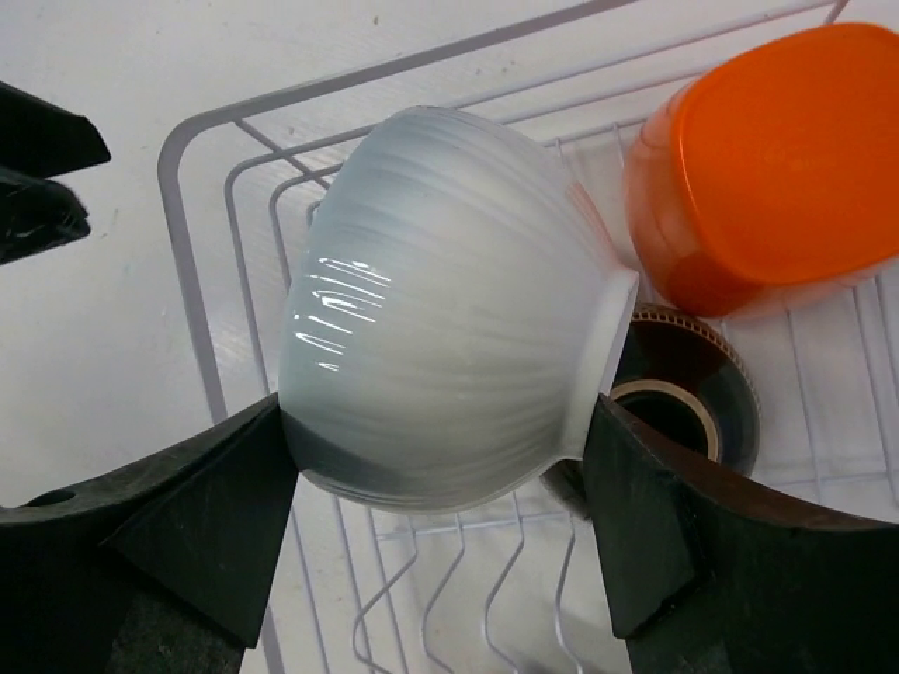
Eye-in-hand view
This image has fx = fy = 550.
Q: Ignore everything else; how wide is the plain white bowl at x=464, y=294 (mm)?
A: About 75 millimetres
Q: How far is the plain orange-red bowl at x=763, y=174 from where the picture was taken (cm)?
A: About 19.0 centimetres
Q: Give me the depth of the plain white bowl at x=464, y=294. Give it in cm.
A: About 11.4 centimetres
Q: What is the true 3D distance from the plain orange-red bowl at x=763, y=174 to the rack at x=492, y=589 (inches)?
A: About 10.3 inches
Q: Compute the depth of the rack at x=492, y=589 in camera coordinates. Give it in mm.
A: About 325 millimetres
